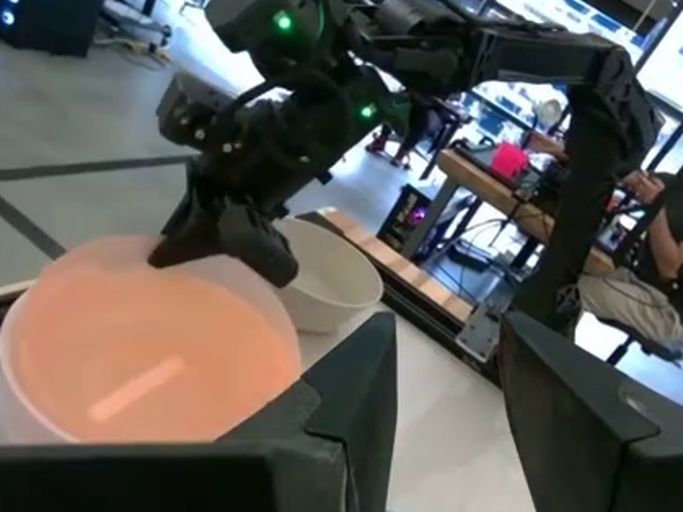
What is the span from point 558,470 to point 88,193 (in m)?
2.37

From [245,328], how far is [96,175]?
87.16 inches

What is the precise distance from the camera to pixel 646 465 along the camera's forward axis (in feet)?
0.17

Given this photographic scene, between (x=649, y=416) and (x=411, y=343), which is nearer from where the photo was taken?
(x=649, y=416)

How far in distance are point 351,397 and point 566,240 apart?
0.55 meters

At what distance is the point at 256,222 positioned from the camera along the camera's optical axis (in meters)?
0.38

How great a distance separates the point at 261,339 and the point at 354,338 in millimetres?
316

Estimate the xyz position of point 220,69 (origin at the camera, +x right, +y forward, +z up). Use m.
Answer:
(-0.999, 4.515, 1.567)

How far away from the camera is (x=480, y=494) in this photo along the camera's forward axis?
20.32 inches

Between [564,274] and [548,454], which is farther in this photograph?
[564,274]

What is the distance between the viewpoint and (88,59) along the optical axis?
357.2 centimetres

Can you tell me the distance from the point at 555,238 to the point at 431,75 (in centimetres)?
26.8

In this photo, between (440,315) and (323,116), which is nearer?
(323,116)

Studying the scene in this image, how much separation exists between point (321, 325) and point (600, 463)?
0.54 metres

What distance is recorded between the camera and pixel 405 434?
21.52 inches

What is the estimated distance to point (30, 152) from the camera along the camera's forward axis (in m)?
2.29

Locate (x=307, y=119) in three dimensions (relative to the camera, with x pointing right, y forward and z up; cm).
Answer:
(-2.2, 36.1, 9.2)

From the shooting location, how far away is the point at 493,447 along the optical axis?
0.59 m

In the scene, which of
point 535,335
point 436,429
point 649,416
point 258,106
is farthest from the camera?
point 436,429

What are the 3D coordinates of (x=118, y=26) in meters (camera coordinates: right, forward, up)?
(-1.631, 4.024, 1.689)

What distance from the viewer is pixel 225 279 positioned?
0.41 meters

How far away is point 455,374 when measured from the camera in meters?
0.69

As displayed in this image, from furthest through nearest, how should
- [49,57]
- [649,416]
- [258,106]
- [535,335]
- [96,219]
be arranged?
[49,57] > [96,219] > [258,106] > [535,335] > [649,416]
